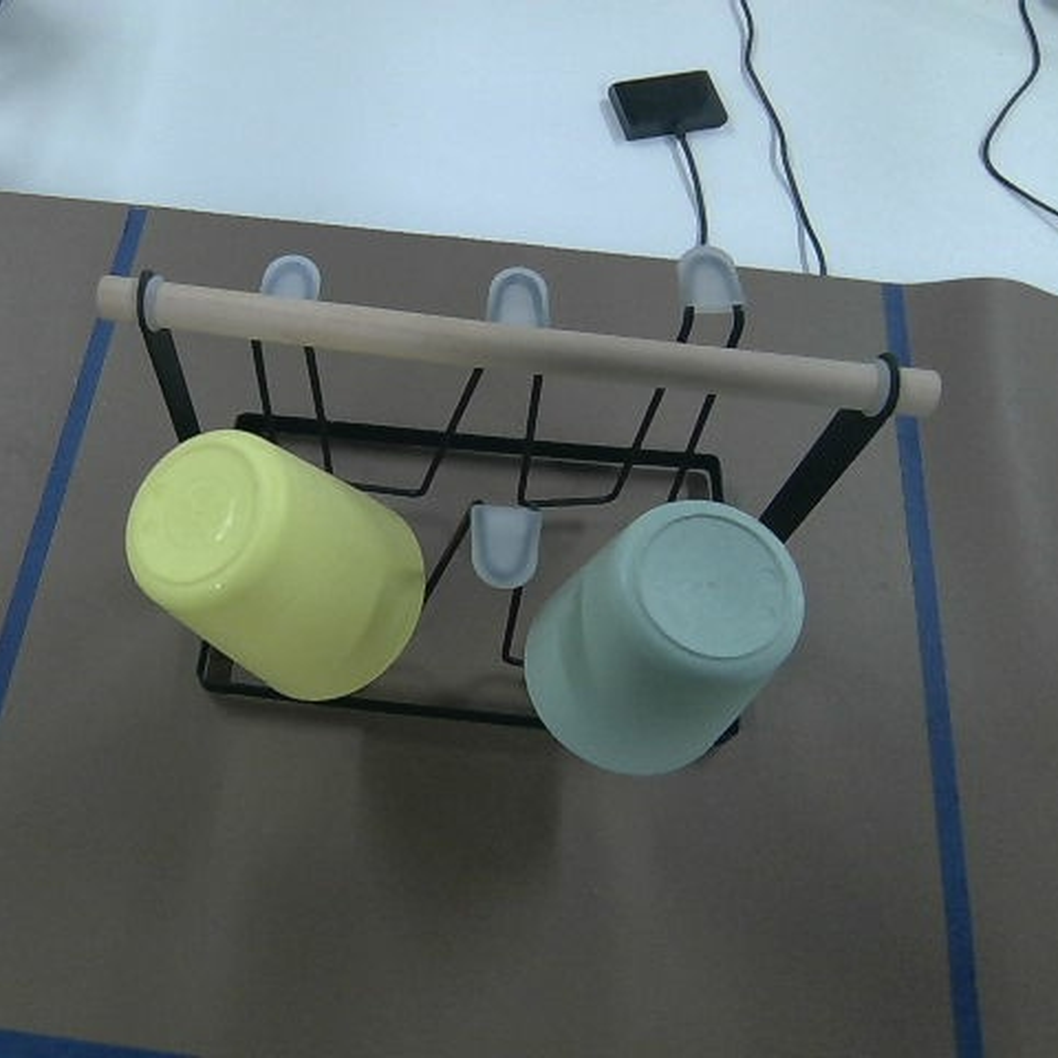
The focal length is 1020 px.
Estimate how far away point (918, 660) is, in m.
0.449
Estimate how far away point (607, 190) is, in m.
0.695
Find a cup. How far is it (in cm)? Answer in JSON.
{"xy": [289, 571], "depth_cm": 29.8}
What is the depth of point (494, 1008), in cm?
39.0
